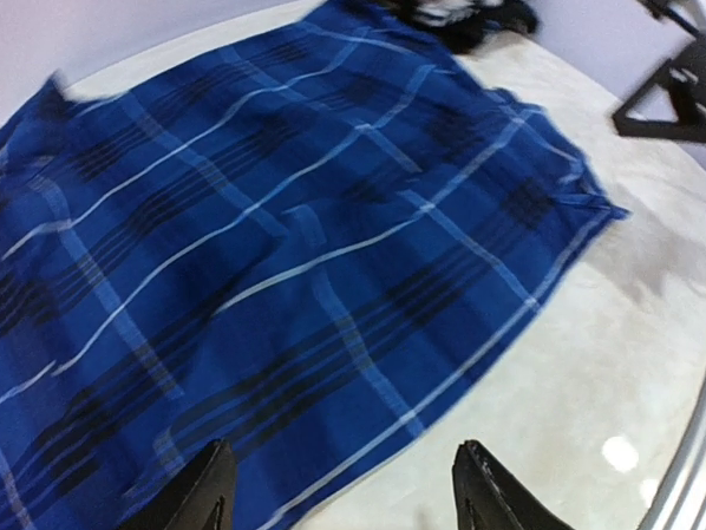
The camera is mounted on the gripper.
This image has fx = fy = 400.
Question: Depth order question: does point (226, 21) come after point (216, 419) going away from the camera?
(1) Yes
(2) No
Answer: 1

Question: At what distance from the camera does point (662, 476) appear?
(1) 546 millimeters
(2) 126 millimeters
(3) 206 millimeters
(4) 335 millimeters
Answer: 3

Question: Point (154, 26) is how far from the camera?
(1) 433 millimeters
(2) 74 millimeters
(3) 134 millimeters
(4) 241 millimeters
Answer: 1

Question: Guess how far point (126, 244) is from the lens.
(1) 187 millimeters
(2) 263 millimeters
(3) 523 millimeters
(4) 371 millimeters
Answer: 2

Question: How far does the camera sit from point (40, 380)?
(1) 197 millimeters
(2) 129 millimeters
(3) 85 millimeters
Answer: 1

